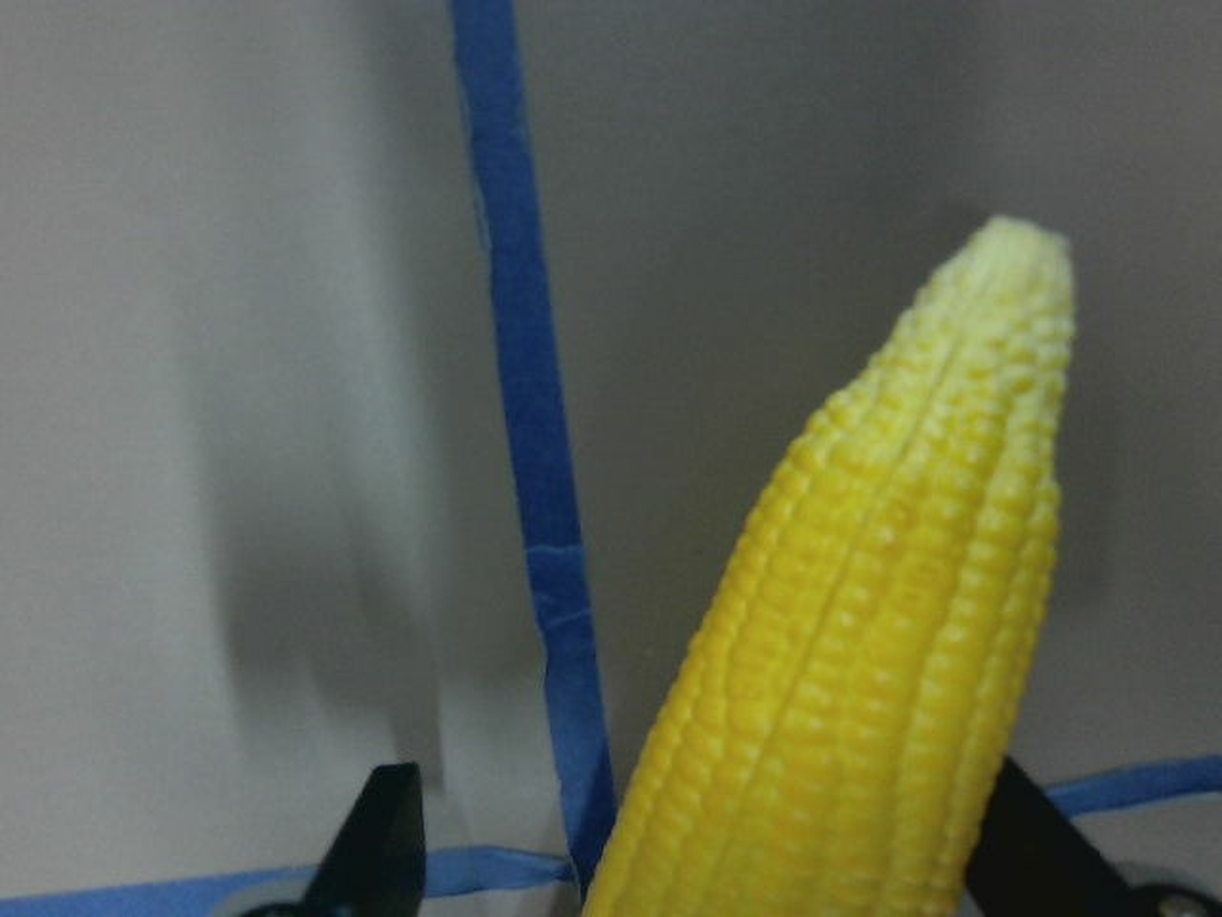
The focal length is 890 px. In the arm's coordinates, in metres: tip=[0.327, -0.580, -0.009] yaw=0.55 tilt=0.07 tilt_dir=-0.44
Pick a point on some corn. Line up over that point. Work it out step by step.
Corn: pixel (816, 772)
Spot straight below the gripper: (682, 766)
Offset right in the image ≈ 0.012 m
Offset up in the image ≈ 0.024 m
Image right, in the arm's axes = (cos(yaw), sin(yaw)) = (cos(0.55), sin(0.55)) = (0.853, 0.523)
Image up, in the arm's axes = (-sin(yaw), cos(yaw)) = (-0.523, 0.853)
Move = offset right × image right + offset up × image up = 0.012 × (0.853, 0.523) + 0.024 × (-0.523, 0.853) = (-0.002, 0.027) m
New position = tip + move = (0.327, -0.580) + (-0.002, 0.027) = (0.325, -0.553) m
Distance to move = √((-0.002)² + 0.027²) = 0.027 m
Already lined up (within 0.02 m)? 0.027 ≥ 0.02, so no
